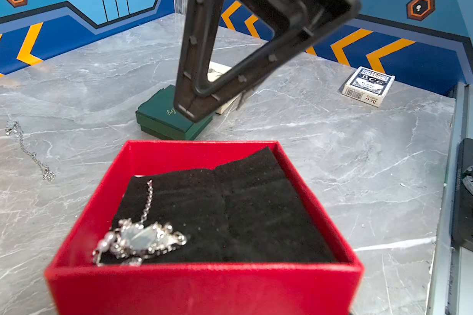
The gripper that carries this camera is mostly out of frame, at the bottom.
fingers -> the red box at (x=224, y=292): lateral, vertical, depth (cm)? -> 0.4 centimeters to the right, 2.9 centimeters up, 1.7 centimeters back
